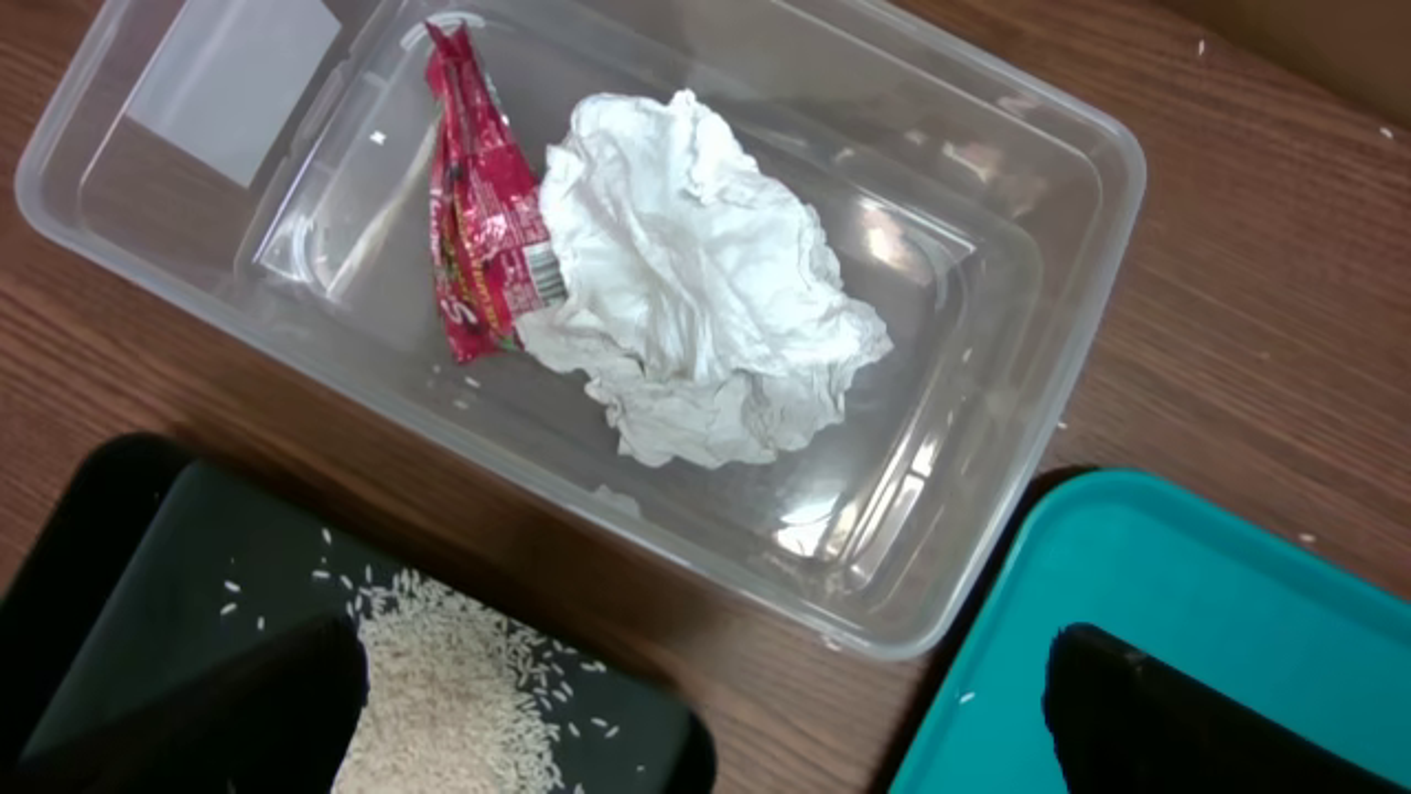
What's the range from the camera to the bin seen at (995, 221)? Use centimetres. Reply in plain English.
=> The estimated depth of the bin seen at (995, 221) from the camera is 32.4 centimetres.
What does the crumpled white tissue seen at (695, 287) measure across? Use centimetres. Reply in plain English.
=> For the crumpled white tissue seen at (695, 287), the width is 11.6 centimetres.
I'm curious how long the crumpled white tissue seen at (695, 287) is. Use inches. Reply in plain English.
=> At full length, the crumpled white tissue seen at (695, 287) measures close to 6.4 inches.
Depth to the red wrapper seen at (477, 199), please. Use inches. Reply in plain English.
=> From the lens, the red wrapper seen at (477, 199) is about 11.8 inches away.
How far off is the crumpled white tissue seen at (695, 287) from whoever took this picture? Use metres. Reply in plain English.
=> The distance from the camera to the crumpled white tissue seen at (695, 287) is 0.290 metres.
